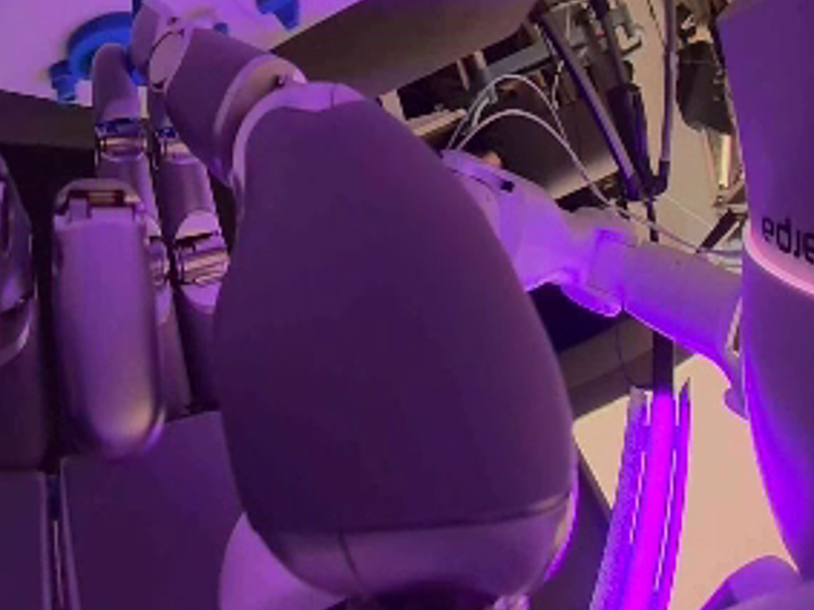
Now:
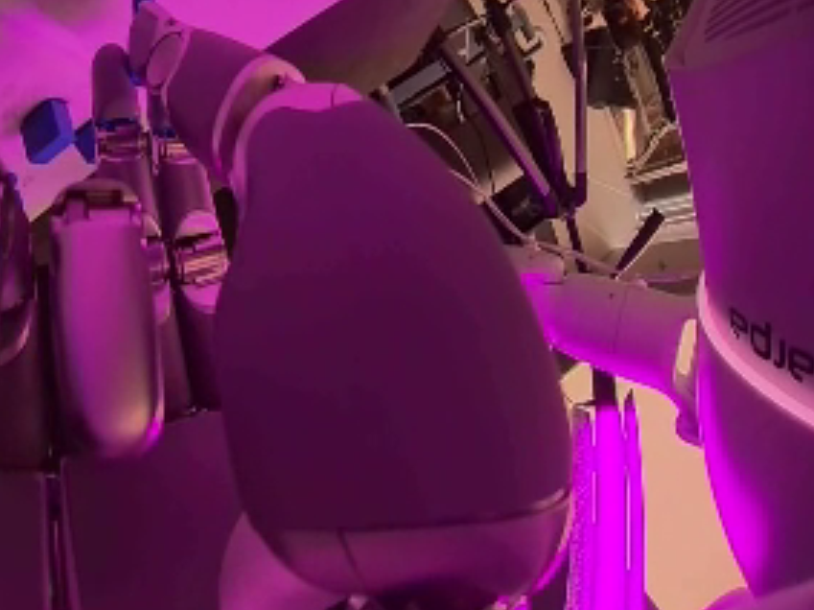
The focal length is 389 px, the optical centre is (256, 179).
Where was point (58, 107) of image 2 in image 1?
out of view
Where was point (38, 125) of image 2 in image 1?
out of view
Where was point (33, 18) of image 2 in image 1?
out of view
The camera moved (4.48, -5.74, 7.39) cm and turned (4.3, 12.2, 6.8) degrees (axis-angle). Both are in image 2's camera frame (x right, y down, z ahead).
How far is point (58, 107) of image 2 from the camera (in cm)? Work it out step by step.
Same point in image 1: out of view, so can't triangulate
Estimated depth ~ 16.7 cm
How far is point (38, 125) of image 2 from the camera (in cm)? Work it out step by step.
Same point in image 1: out of view, so can't triangulate
Estimated depth ~ 16.2 cm
